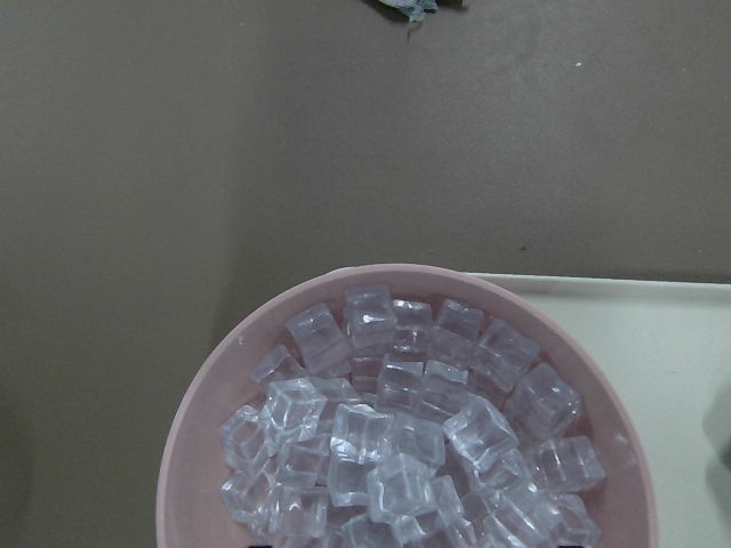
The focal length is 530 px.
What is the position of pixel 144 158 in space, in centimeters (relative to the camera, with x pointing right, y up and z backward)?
(-15.2, 7.8, -36.0)

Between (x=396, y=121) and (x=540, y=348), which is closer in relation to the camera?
(x=540, y=348)

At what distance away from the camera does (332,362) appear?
258 mm

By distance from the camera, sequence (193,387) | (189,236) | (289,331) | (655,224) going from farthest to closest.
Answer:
(189,236), (655,224), (289,331), (193,387)

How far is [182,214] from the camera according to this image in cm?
35.1

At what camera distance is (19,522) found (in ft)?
1.10

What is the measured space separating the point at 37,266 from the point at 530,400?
327 millimetres

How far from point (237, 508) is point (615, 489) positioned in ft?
0.58

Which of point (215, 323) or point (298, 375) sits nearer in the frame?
point (298, 375)

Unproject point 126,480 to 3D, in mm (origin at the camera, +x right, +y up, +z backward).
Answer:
(-151, -130, -330)

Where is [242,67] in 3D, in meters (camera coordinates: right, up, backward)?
(-0.085, 0.140, -0.361)

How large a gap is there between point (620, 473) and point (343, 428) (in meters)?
0.12

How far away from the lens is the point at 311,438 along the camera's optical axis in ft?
0.84

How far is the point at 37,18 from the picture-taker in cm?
38.7

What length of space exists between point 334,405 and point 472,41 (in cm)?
24.8

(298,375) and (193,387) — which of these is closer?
(193,387)

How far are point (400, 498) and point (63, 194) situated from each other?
301 millimetres

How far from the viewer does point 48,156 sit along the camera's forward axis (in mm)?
369

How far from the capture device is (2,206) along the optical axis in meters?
0.37

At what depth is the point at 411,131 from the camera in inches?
13.39

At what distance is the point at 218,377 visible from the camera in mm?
240

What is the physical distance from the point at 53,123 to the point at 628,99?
1.268 feet

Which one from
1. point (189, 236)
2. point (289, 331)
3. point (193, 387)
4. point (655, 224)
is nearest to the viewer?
point (193, 387)
